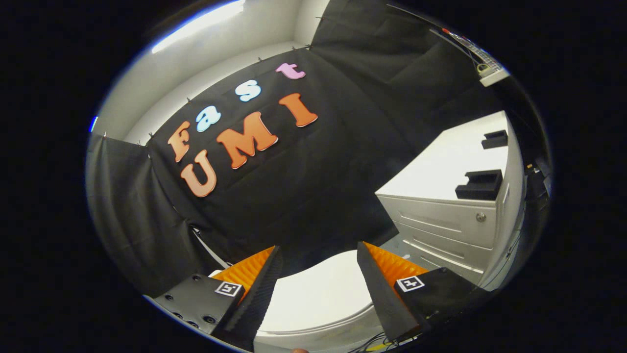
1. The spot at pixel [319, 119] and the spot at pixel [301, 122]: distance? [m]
0.136 m
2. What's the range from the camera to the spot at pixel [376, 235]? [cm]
127.8 cm
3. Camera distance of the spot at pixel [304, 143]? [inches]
44.4 in
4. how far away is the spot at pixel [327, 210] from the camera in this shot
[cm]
118.1 cm
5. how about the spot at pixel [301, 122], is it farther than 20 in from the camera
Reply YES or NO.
YES
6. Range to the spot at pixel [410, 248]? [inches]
20.2 in
